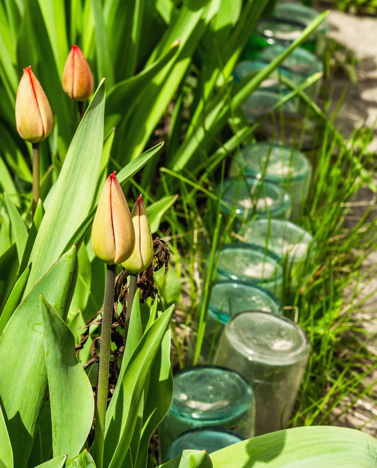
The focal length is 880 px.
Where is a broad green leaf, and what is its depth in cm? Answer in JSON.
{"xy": [71, 190], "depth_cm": 66.9}
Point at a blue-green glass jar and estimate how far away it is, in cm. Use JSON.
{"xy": [208, 403], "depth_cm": 78.7}
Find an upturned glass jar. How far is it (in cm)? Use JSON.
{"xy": [266, 362], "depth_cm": 82.8}
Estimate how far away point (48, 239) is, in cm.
65.0
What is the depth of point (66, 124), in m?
1.049
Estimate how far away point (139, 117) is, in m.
1.091
